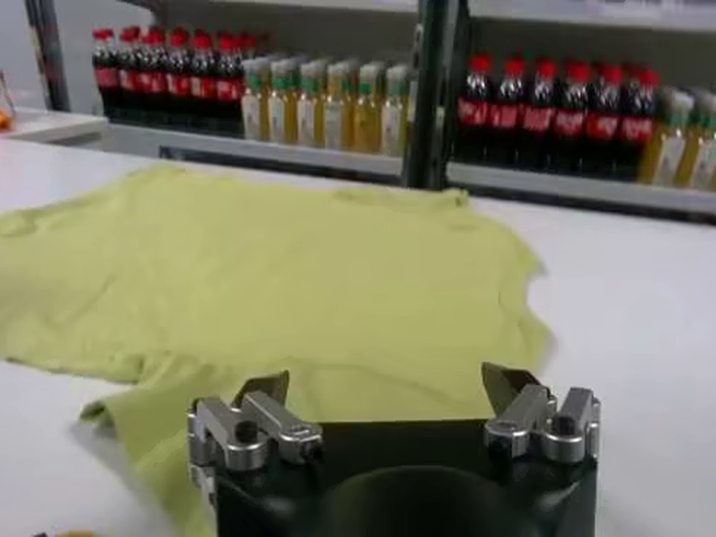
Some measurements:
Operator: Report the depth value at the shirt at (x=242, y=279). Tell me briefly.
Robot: Depth: 0.415 m.
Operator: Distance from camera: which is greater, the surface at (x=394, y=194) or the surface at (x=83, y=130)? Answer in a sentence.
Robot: I'd go with the surface at (x=83, y=130).
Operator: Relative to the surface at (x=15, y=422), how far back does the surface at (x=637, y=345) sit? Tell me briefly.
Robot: By about 0.094 m.
